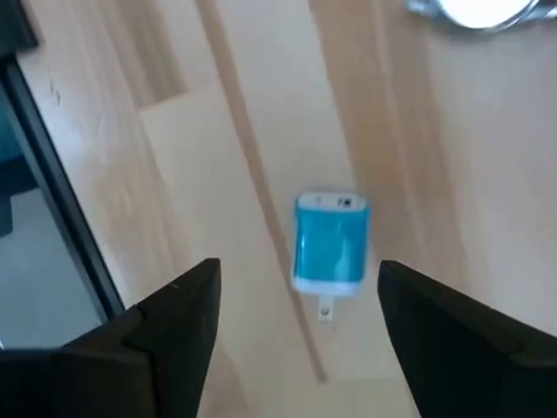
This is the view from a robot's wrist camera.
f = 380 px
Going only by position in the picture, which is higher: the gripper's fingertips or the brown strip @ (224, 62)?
the brown strip @ (224, 62)
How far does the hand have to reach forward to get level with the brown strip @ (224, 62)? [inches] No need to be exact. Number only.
3
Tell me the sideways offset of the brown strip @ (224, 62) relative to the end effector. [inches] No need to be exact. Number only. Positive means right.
-1
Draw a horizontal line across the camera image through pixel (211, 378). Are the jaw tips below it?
no
